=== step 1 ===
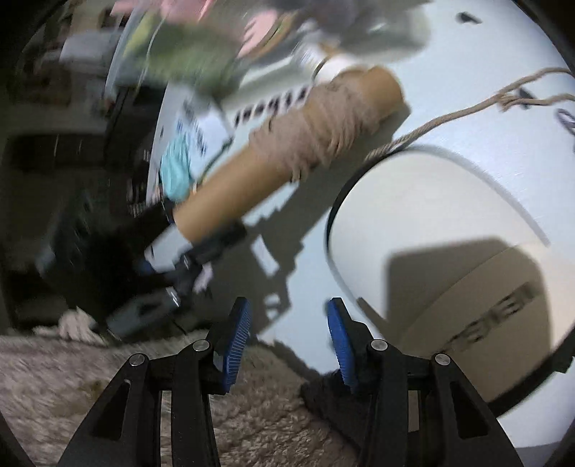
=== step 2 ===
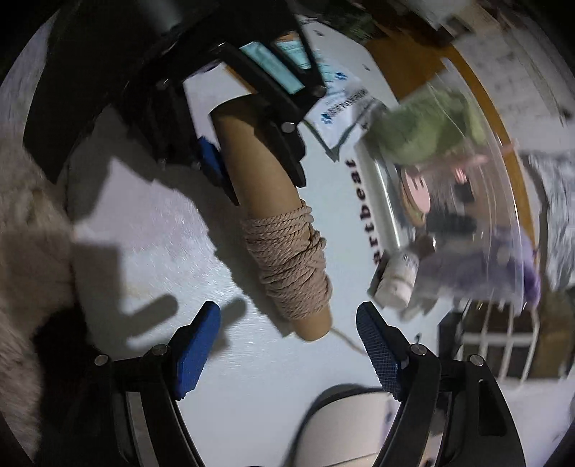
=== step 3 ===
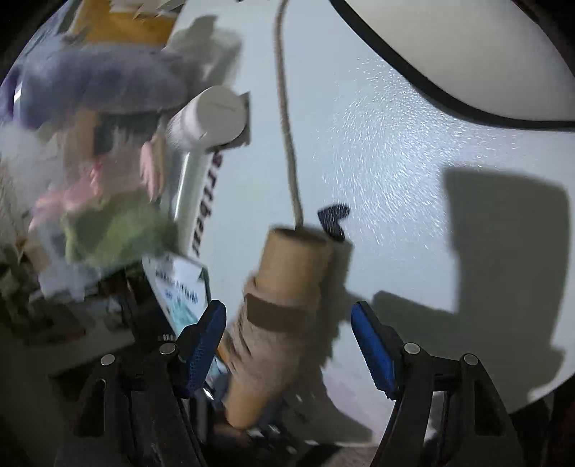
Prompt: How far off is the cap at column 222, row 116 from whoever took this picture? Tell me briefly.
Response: Close to 5.2 in.

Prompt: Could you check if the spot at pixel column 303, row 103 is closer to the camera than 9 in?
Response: yes

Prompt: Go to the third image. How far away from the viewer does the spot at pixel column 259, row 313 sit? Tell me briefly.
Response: It's 4.7 in away.

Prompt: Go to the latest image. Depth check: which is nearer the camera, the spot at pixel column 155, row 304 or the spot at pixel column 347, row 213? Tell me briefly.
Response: Looks like the spot at pixel column 347, row 213.

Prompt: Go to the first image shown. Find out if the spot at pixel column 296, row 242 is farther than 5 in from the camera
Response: yes

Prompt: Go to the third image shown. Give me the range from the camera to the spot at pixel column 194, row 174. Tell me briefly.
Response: Close to 9.2 in.

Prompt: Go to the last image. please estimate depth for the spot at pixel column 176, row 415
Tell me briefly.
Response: Approximately 1.6 in.

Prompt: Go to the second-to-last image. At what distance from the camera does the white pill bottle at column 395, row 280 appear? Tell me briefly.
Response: Somewhere near 10.5 in.

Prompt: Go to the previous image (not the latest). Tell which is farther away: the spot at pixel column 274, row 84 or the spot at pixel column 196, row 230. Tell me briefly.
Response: The spot at pixel column 196, row 230 lies farther out.

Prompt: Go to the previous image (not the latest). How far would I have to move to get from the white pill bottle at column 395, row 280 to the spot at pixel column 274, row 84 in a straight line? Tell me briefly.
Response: I'd say 10.3 in.

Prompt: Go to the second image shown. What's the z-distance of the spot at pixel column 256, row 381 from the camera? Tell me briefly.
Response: Looks like 7.4 in.

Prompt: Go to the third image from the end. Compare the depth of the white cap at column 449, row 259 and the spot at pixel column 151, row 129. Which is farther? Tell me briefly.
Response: The spot at pixel column 151, row 129 lies farther out.

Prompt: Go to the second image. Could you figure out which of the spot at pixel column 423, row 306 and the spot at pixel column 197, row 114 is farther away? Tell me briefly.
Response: The farther one is the spot at pixel column 423, row 306.

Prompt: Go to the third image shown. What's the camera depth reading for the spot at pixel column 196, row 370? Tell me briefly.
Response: 2.8 in from the camera.

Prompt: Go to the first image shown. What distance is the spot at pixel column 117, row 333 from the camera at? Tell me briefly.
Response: Maybe 4.5 in.

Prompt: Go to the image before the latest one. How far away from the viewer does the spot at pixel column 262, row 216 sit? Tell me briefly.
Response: Depth: 5.6 in.

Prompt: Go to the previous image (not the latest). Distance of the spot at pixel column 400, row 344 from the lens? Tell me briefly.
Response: I'd estimate 3.0 in.

